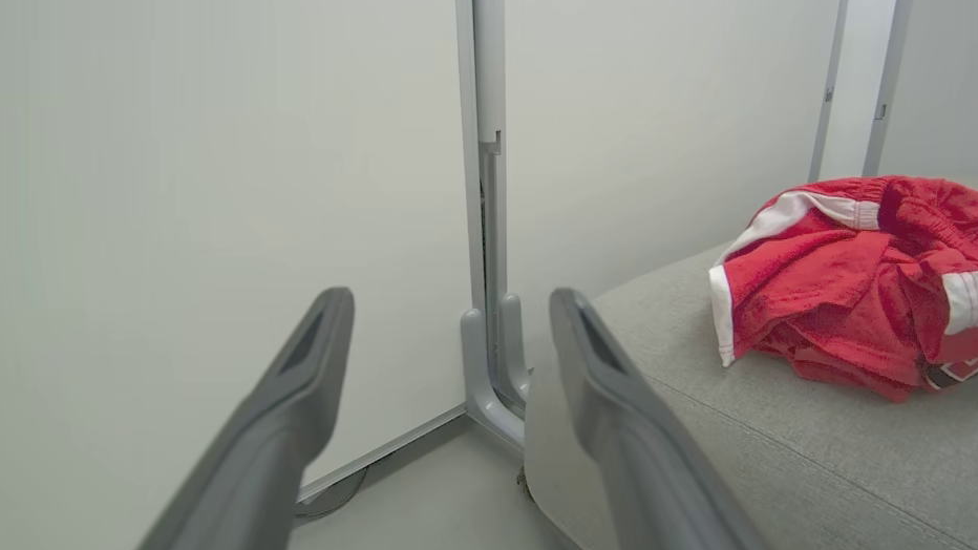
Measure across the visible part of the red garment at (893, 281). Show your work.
True size: about 16.1 cm
Endpoints: (871, 389), (915, 178)
Size in the image = sqrt((915 - 871)^2 + (389 - 178)^2) = 216 px
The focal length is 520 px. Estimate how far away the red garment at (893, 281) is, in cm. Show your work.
Distance = focal length * true size / size in the image = 520 * 16.1 / 216 = 38.8 cm
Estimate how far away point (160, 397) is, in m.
0.549
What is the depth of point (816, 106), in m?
1.321
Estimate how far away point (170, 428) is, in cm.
56.3
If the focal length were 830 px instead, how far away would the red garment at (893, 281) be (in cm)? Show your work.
Distance = focal length * true size / size in the image = 830 * 16.1 / 216 = 61.9 cm
